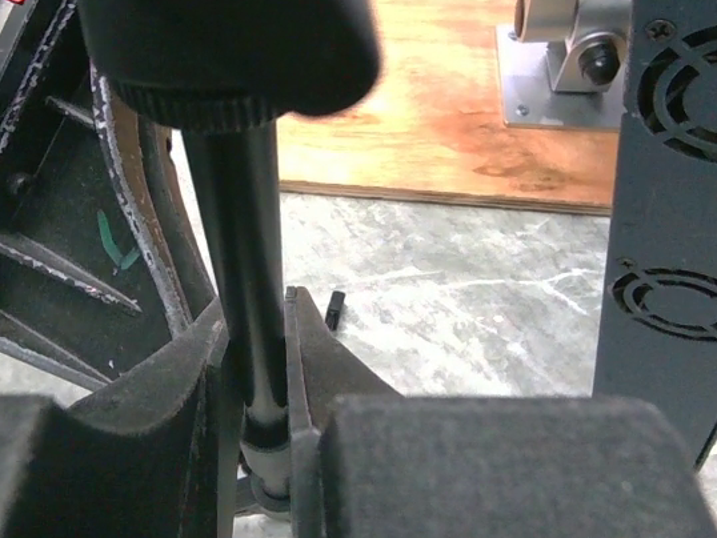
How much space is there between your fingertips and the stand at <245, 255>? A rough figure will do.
The Euclidean distance from the gripper fingertips to the stand at <245, 255> is 7 cm.
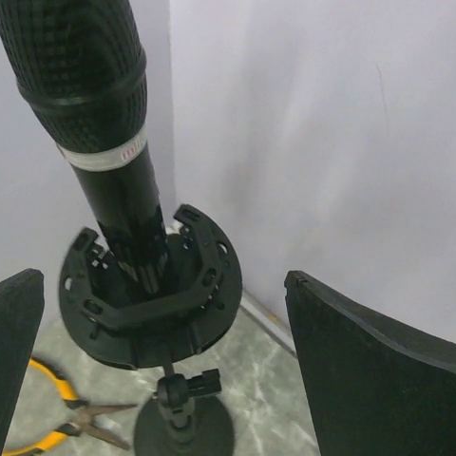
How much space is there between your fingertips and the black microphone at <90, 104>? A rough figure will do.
The Euclidean distance from the gripper fingertips to the black microphone at <90, 104> is 6 cm.
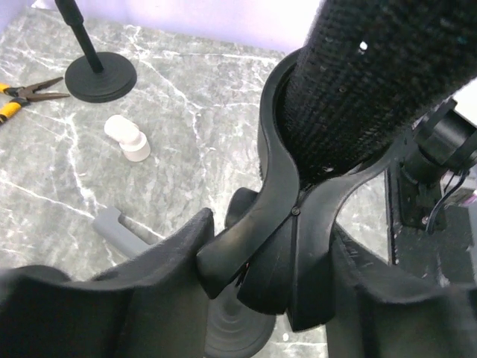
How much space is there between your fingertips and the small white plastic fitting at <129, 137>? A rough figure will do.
The Euclidean distance from the gripper fingertips to the small white plastic fitting at <129, 137> is 37 cm.
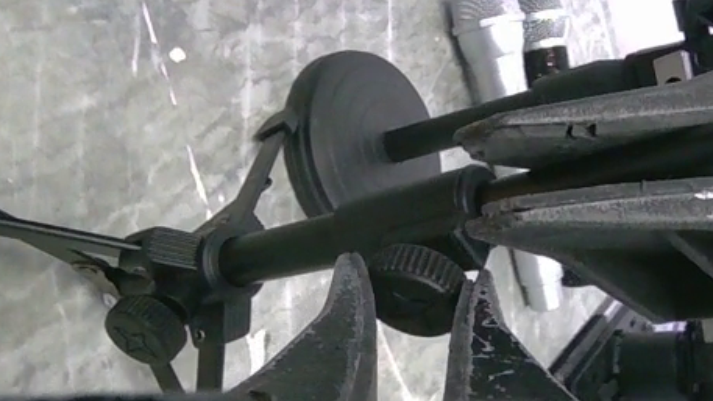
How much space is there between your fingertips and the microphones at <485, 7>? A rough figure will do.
The Euclidean distance from the gripper fingertips to the microphones at <485, 7> is 32 cm.
